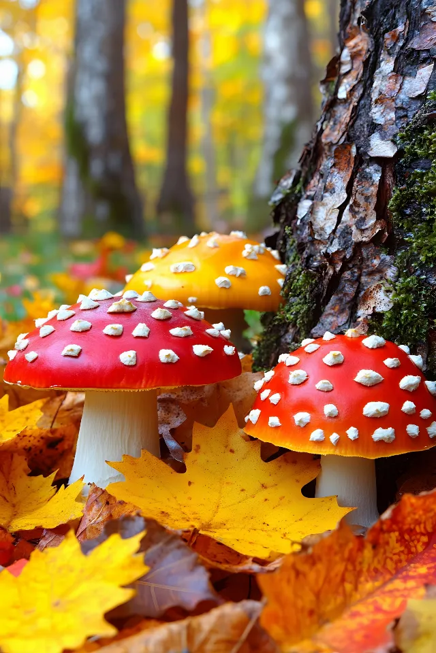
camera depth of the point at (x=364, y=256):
52 cm
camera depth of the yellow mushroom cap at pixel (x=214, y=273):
56 cm
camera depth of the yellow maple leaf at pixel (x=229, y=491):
46 cm
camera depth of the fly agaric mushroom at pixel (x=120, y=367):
44 cm
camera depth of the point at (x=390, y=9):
52 cm
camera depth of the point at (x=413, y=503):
40 cm
